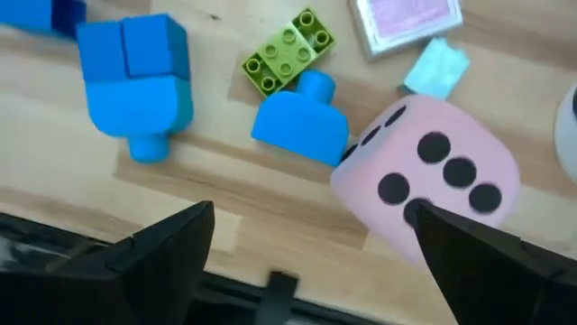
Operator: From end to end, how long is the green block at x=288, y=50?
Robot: around 6.3 centimeters
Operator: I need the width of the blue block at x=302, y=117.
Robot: My estimate is 5.7 centimeters.
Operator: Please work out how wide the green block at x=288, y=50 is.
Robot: My estimate is 3.1 centimeters.
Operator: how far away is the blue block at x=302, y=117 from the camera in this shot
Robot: It's about 19.9 centimeters away.
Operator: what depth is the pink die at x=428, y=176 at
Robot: Maybe 15.1 centimeters.
